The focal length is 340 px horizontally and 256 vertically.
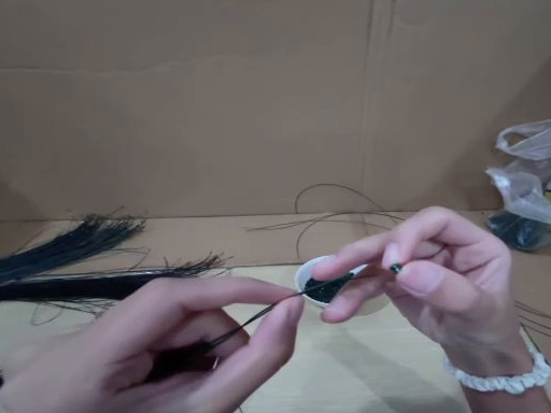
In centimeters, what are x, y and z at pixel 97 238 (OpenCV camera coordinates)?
(-29.2, 8.1, 64.6)

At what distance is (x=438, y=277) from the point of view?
4.42 inches

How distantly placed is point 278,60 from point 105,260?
466mm

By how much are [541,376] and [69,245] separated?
68.7cm

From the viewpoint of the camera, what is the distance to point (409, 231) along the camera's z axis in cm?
12.6

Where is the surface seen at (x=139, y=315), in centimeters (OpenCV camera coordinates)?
(-3.8, 4.2, 10.1)

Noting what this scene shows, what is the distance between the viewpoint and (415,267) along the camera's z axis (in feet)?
0.38

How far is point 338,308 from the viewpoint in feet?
0.39

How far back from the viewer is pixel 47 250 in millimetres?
621

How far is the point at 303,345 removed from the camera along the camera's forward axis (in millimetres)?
397

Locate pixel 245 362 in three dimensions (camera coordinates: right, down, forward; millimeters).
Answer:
(-11, 70, 108)

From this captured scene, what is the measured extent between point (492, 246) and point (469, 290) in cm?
4.5

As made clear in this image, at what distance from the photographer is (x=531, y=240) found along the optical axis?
0.49 metres

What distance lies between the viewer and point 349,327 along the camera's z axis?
0.41 m

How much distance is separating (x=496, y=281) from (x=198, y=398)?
0.14 m

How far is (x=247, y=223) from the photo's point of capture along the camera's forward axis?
26.13 inches

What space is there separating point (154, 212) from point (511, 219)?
0.64m
